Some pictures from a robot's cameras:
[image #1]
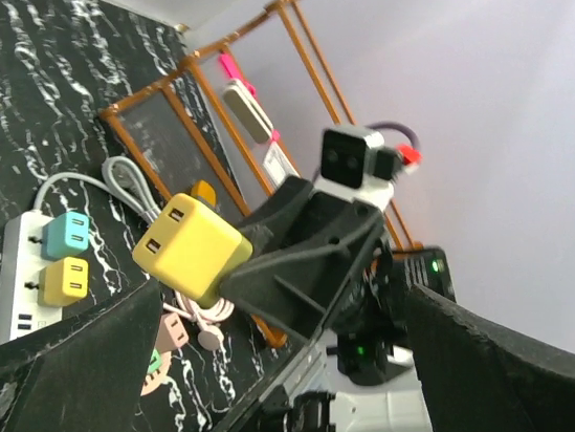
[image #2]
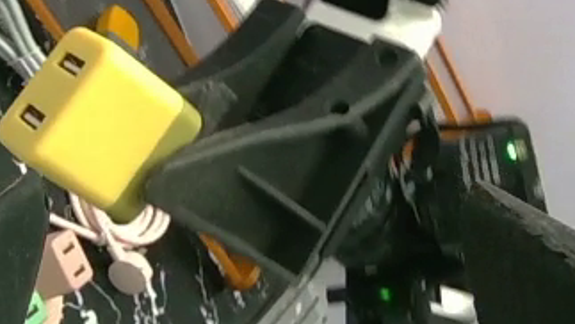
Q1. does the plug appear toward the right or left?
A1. left

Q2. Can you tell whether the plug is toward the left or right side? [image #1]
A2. left

